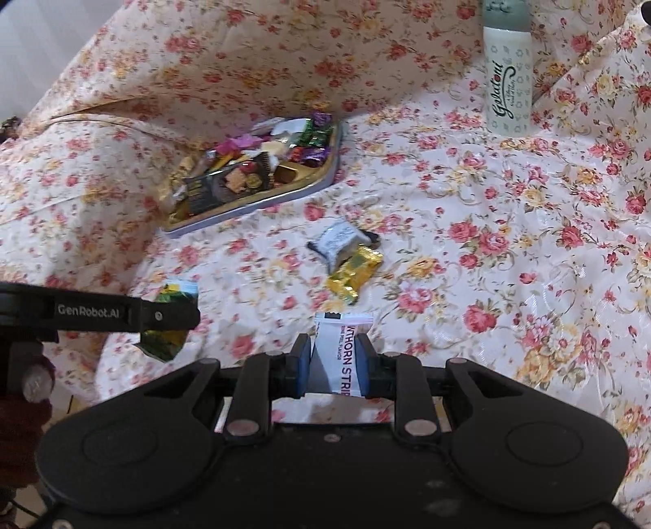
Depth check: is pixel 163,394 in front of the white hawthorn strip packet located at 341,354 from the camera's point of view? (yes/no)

Yes.

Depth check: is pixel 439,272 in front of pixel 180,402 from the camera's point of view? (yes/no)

No.

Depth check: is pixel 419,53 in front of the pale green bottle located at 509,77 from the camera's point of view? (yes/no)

No.

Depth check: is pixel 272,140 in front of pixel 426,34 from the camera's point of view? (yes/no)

No.

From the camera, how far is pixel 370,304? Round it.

Approx. 26 cm.

